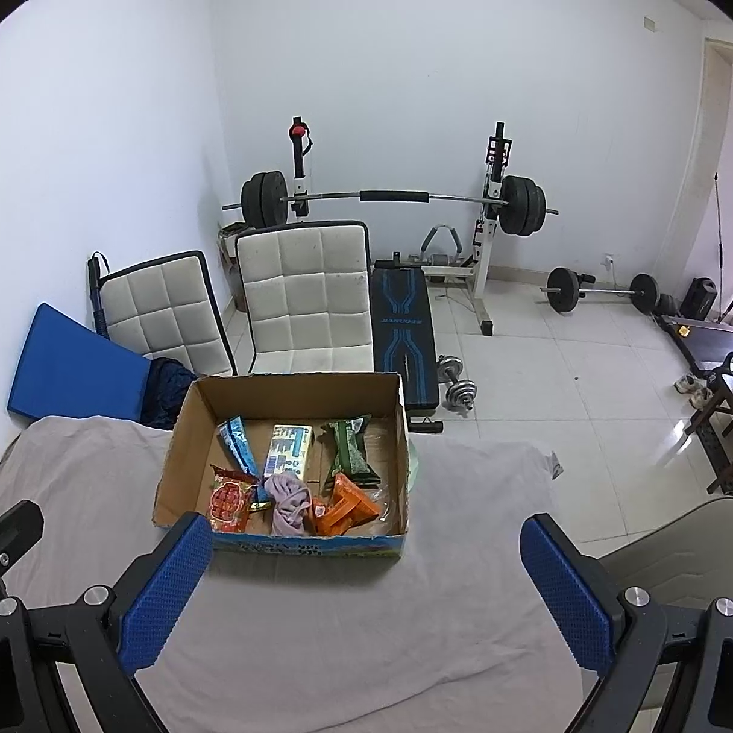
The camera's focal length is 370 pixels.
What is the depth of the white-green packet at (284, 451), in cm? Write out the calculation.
True span ≈ 6.1 cm
Edges: (268, 448), (307, 457)
Span in pixels = √((307 - 268)² + (457 - 448)²) = 40 px
Depth = focal length × true span / span in pixels = 370 × 6.1 / 40 = 56.4 cm
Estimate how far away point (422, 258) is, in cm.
204.5
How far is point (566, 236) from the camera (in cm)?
191.5
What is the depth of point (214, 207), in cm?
162.5
